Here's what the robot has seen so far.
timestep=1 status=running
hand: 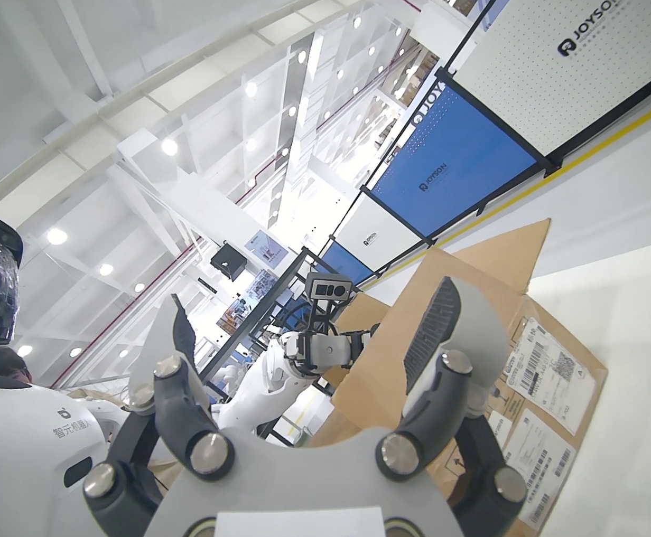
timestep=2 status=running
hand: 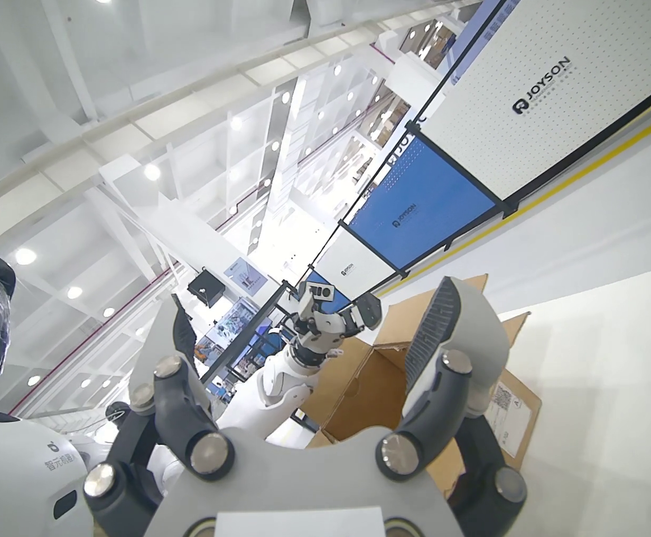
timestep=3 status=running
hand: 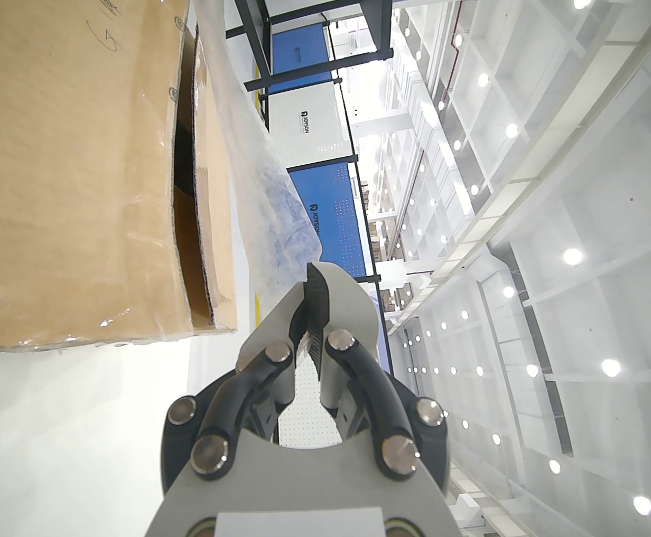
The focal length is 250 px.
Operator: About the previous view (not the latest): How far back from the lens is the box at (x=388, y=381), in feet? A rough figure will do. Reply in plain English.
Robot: 2 ft.
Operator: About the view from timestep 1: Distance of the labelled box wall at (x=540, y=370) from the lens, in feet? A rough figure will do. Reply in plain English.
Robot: Somewhere near 1 ft.
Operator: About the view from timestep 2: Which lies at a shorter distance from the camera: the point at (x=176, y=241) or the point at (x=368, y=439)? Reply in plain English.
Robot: The point at (x=368, y=439), it seems.
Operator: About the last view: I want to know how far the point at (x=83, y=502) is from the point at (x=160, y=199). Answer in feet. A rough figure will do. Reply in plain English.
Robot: The distance is about 1 ft.
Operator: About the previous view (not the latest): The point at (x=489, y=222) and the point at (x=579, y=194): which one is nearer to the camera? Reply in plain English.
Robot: the point at (x=579, y=194)
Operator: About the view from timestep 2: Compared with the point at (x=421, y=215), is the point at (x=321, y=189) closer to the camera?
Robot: no
